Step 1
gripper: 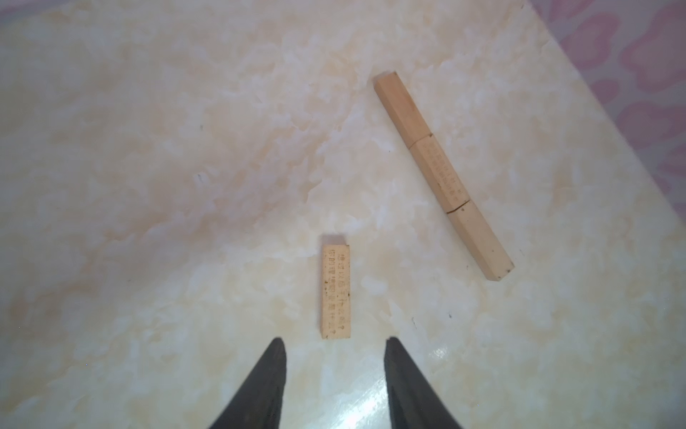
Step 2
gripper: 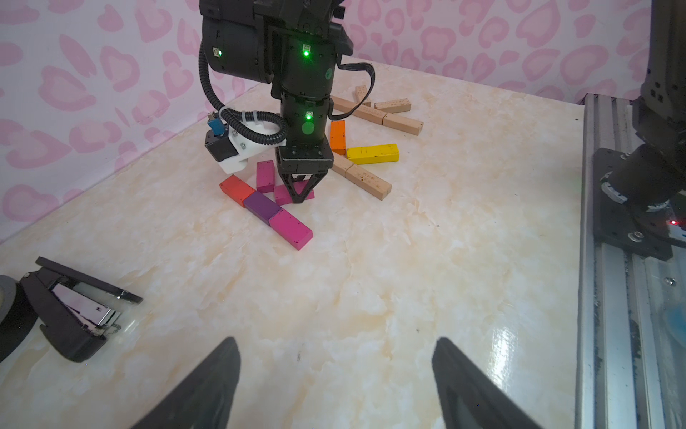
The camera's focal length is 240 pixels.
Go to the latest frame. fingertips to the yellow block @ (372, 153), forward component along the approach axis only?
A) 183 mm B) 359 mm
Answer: B)
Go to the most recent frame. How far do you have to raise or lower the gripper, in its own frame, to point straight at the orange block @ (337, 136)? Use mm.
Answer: 3 mm up
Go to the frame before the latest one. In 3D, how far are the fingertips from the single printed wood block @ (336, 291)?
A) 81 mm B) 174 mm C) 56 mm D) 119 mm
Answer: D)
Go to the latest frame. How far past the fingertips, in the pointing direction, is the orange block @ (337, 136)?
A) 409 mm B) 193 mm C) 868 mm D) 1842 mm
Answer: A)
